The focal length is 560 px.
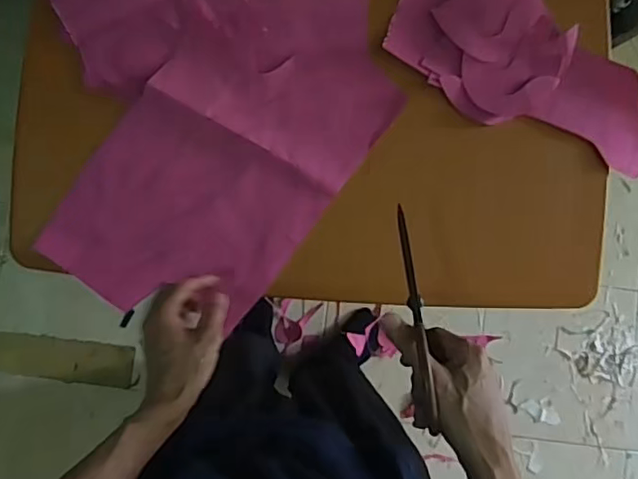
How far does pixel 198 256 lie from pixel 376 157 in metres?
0.25

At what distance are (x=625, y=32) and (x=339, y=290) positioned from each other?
3.392 ft

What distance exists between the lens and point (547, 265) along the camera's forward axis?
73.3cm

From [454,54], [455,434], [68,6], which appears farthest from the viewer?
[454,54]

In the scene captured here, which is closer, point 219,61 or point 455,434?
point 455,434

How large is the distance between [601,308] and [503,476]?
124.9 centimetres

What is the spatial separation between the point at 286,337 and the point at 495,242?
80.5cm

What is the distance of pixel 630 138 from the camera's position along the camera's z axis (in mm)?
767

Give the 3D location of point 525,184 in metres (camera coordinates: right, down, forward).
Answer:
(0.251, -0.069, 0.704)

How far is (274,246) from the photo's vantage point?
0.69 m

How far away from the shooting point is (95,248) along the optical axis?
0.65 meters

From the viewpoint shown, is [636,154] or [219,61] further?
[636,154]

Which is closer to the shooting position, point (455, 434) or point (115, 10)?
point (455, 434)

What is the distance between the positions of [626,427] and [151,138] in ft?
4.82

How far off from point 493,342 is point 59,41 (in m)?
1.24

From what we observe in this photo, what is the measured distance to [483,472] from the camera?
45.2 centimetres

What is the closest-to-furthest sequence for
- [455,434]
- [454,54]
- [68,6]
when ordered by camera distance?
1. [455,434]
2. [68,6]
3. [454,54]

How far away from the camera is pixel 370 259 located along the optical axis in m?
0.71

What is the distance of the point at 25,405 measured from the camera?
1.48 meters

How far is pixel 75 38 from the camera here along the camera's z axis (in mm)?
660

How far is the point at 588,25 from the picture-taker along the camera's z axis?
79.0 cm

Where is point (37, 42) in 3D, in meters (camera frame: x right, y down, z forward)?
(-0.340, -0.238, 0.648)

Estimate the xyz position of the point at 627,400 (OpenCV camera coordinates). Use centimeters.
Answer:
(80.1, 41.5, 155.4)
